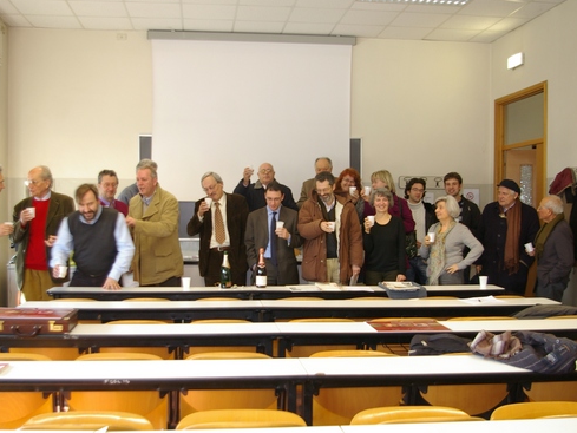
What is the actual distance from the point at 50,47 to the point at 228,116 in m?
2.48

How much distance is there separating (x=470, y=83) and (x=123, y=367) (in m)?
7.03

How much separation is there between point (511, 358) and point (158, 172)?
5.66 meters

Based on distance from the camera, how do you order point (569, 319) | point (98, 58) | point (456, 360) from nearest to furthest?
point (456, 360) → point (569, 319) → point (98, 58)

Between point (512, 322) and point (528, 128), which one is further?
point (528, 128)

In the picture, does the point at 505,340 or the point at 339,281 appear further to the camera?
the point at 339,281

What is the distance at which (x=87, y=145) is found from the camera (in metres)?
7.30

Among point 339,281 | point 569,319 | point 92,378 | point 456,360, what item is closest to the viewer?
point 92,378

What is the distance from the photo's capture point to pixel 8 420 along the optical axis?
7.57 ft

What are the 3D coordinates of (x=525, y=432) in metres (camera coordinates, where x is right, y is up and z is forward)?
(0.75, -0.68, 1.77)

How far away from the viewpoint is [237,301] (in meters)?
4.01

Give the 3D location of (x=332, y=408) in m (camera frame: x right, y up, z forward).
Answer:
(0.19, -0.84, 2.43)

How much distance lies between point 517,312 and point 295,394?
2.39m

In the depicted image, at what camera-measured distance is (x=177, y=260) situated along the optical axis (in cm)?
493

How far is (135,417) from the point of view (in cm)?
179

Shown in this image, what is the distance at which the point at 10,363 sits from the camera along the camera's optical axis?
2335 millimetres

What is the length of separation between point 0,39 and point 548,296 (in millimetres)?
6930

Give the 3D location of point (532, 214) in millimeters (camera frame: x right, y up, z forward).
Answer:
(2564, 24, 5929)

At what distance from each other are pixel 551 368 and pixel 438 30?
604 centimetres

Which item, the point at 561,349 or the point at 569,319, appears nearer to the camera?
the point at 561,349

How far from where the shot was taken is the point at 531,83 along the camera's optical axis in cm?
707

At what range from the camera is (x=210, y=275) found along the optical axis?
5.41m

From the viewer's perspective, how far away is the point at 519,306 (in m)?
4.07
